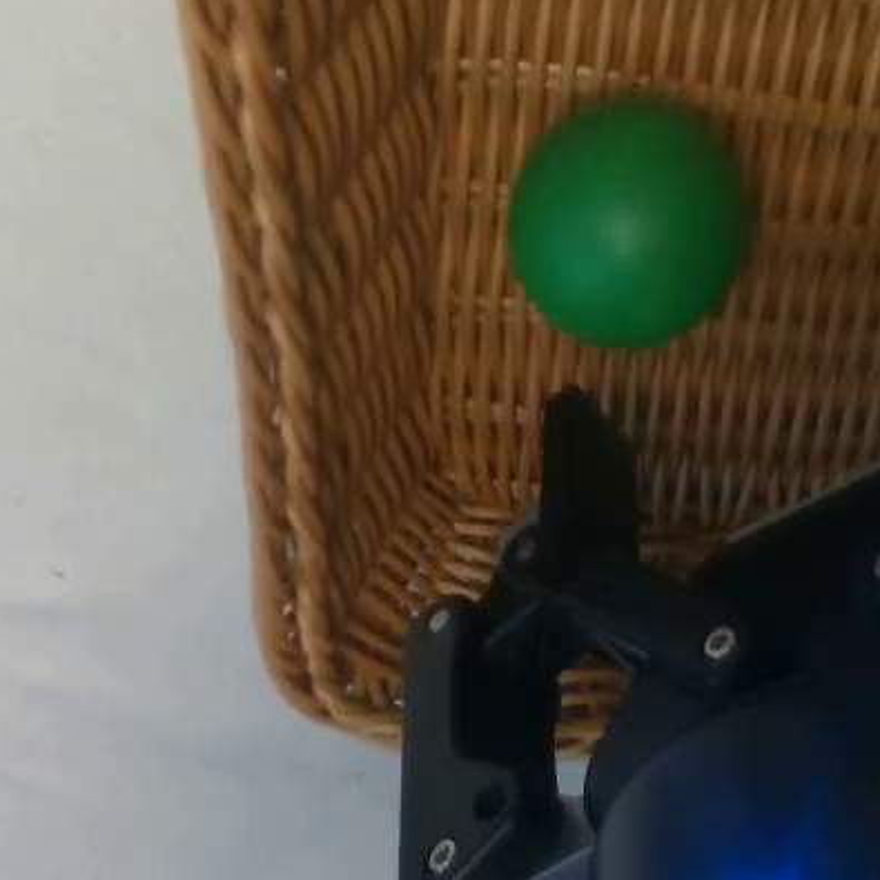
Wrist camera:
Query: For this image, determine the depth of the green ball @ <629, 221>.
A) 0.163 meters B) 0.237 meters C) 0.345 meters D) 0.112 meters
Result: B
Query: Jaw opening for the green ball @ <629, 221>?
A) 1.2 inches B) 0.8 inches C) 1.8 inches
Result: C
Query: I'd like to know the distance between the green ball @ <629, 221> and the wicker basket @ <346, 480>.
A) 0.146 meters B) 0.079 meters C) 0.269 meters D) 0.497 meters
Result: B
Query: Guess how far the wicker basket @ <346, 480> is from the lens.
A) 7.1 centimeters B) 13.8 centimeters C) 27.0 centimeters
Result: C
